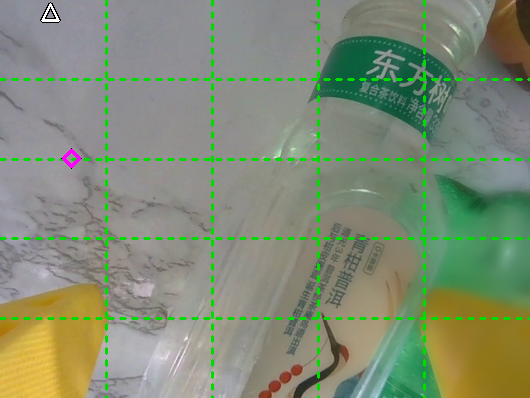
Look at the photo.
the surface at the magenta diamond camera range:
0.112 metres
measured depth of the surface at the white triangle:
0.103 metres
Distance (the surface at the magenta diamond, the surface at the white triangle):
0.045 metres
